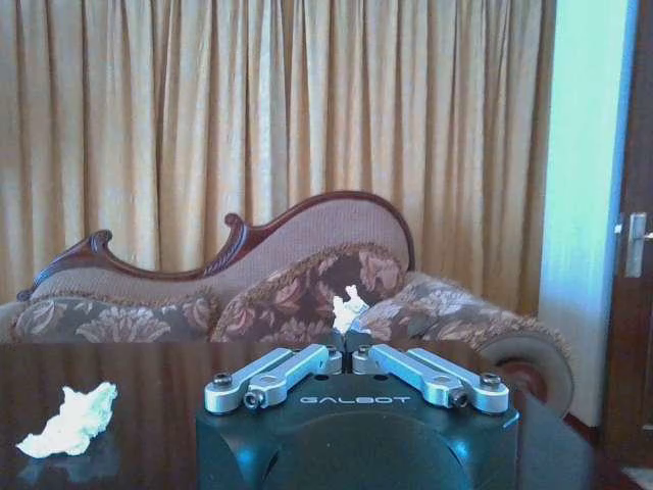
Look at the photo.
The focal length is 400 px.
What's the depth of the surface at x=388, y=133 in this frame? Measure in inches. Approximately 91.2 in
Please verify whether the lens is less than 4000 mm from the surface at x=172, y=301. Yes
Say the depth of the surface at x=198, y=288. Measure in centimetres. Approximately 161.2 cm
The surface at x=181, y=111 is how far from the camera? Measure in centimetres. Approximately 220.1 cm
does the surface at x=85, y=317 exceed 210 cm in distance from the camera No
